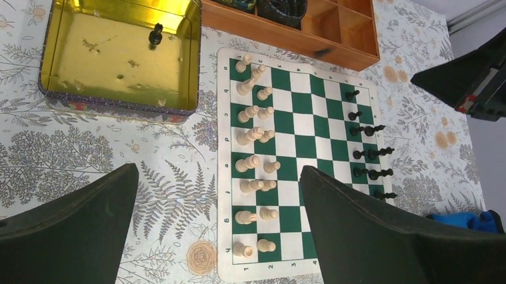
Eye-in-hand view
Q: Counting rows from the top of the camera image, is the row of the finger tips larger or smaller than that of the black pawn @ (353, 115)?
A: Larger.
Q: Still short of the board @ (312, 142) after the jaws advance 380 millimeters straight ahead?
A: No.
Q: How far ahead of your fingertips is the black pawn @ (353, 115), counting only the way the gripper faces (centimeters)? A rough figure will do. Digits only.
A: 27
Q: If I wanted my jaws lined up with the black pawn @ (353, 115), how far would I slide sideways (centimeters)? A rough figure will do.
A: right: 23
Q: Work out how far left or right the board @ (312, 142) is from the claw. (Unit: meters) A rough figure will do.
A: right: 0.14
